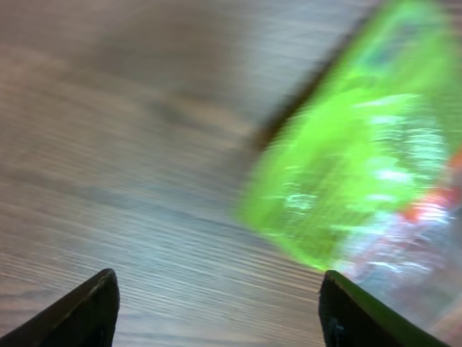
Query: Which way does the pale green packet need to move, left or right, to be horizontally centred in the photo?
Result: Left.
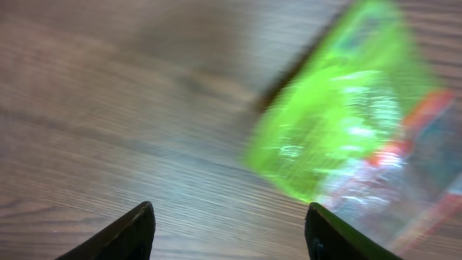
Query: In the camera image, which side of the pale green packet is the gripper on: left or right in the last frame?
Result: Left.
